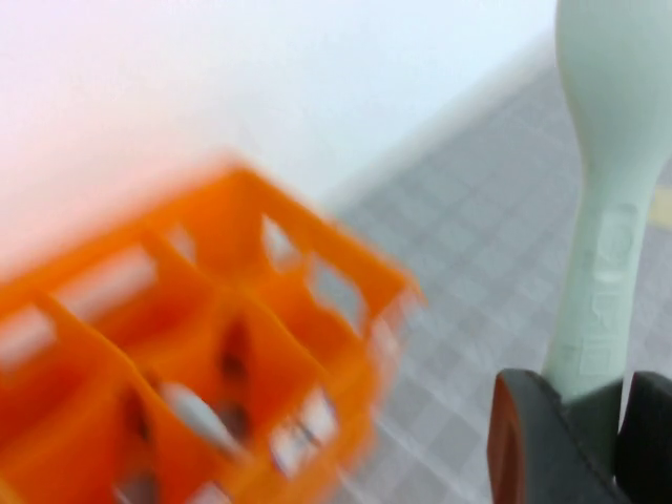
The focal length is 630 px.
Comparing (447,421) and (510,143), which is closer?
(447,421)

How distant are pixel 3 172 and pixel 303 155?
0.706 ft

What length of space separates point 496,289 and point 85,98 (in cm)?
36.1

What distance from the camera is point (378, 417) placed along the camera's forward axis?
427mm

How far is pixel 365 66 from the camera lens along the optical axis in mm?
464

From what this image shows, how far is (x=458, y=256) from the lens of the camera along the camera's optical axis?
0.56 m

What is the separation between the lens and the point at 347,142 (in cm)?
50.0

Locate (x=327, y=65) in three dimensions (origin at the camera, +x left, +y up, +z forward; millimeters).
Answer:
(7, 128, 426)

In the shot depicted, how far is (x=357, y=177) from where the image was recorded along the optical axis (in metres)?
0.55

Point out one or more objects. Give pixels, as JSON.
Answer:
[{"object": "holder", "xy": [200, 348]}, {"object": "spoon", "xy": [604, 210]}]

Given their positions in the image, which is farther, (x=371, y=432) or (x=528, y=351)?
(x=528, y=351)

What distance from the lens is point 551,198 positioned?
2.098 ft

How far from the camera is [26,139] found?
28.9 cm

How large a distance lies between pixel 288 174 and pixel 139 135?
13.8 cm

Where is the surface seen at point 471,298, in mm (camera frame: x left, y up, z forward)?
(-112, -37, 522)

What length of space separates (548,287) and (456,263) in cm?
8.2

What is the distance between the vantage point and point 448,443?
42.2 centimetres

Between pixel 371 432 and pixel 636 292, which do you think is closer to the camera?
pixel 371 432
